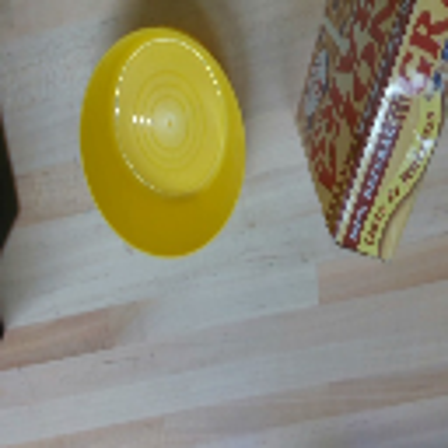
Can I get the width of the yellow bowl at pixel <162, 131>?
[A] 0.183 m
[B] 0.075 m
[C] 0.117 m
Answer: C
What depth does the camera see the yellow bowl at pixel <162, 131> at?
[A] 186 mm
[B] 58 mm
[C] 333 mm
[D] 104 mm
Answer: C
